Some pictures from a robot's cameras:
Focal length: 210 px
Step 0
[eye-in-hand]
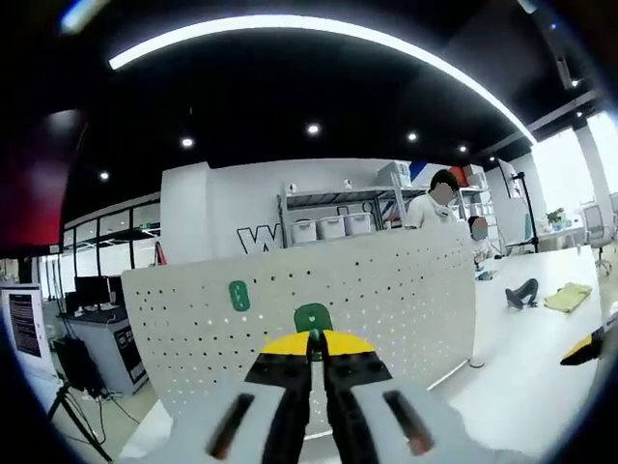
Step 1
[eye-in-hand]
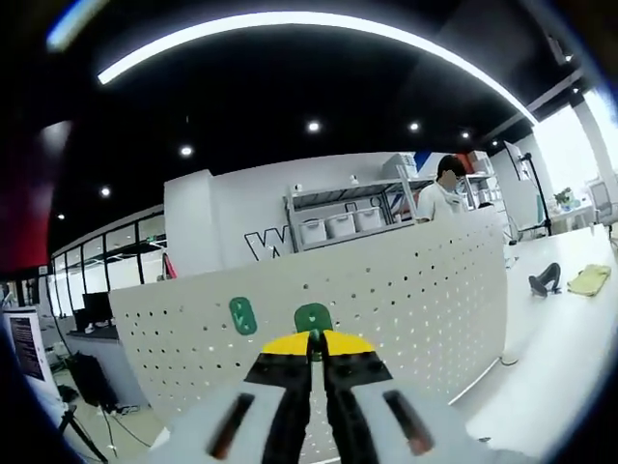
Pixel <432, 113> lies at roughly 9 ft from the camera.
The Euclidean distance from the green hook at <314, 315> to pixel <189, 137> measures 10 ft.
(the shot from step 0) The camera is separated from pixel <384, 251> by 1 ft.
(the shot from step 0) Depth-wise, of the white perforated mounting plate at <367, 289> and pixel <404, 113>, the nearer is the white perforated mounting plate at <367, 289>.
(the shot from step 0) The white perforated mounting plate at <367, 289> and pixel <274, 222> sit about 8 ft from each other.
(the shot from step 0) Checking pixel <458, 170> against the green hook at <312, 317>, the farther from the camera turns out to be pixel <458, 170>.
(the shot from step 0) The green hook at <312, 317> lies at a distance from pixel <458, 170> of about 17 ft.
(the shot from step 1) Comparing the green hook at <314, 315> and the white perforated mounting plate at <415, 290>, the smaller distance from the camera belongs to the green hook.
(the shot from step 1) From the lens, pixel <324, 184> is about 9 ft away.
